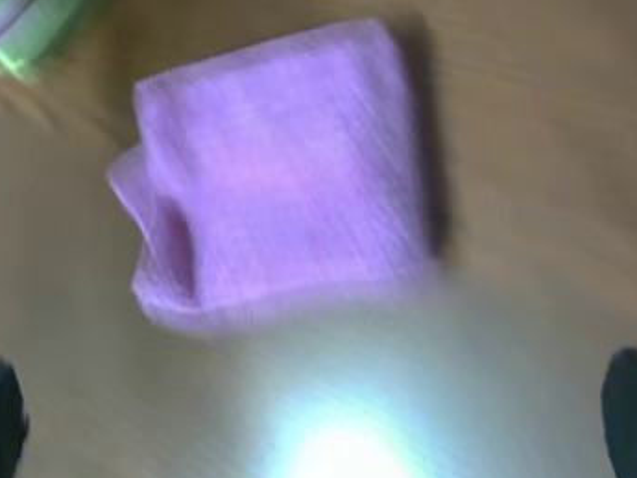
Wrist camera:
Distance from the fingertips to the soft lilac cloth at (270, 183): 195 millimetres.
